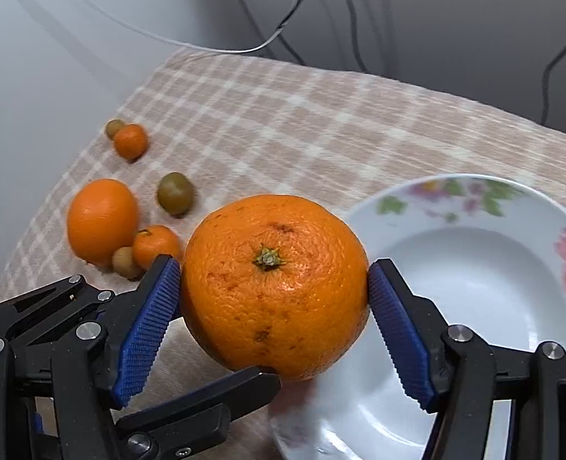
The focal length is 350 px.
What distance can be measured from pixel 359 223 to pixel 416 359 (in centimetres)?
11.3

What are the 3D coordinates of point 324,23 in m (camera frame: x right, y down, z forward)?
(0.062, -0.287, 0.423)

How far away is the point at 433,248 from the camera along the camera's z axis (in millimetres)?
174

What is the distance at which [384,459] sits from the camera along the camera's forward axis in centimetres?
13.5

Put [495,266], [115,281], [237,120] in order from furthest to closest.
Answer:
[237,120] > [115,281] > [495,266]

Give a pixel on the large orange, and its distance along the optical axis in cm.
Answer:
[275,286], 10.6 cm

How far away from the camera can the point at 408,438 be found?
0.14m

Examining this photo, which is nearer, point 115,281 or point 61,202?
point 115,281

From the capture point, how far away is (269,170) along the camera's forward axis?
26.3cm

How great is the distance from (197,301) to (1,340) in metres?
0.06

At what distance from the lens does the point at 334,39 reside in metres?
0.44

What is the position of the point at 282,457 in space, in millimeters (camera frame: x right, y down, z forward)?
(1, 128, 163)

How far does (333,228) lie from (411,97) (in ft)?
0.59

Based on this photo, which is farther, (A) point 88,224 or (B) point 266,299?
(A) point 88,224

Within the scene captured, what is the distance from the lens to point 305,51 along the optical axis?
503mm

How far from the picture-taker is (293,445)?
0.14 meters

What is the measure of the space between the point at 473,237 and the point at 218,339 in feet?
0.45

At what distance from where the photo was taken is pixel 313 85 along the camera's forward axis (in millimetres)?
283
